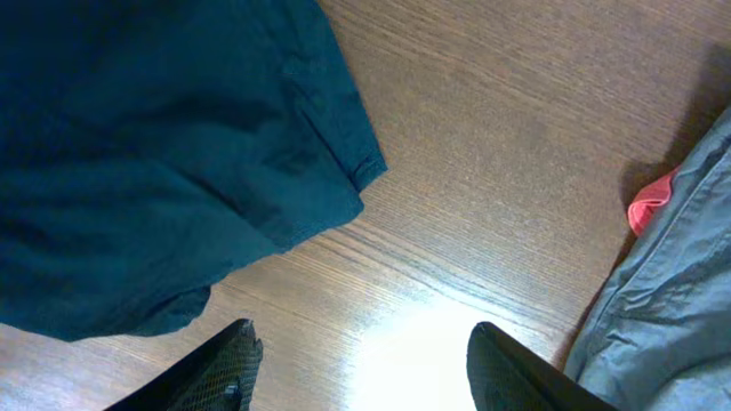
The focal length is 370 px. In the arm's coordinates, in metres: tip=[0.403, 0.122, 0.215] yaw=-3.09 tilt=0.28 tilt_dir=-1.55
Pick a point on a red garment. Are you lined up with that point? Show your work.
Red garment: at (653, 195)
Spot straight below the gripper: (361, 206)
Gap right in the image ≈ 0.234 m
Gap up in the image ≈ 0.012 m
Image right, in the arm's axes = (cos(yaw), sin(yaw)) = (cos(-3.09), sin(-3.09)) = (-0.999, -0.052)
Image up, in the arm's axes = (-sin(yaw), cos(yaw)) = (0.052, -0.999)
Move = gap right × image right + gap up × image up = 0.234 × (-0.999, -0.052) + 0.012 × (0.052, -0.999) = (-0.233, -0.024) m
Goal = tip + move = (0.403, 0.122) + (-0.233, -0.024) = (0.170, 0.098) m
Length of the move = √((-0.233)² + (-0.024)²) = 0.234 m
Lined up (within 0.02 m)? 0.234 ≥ 0.02, so no
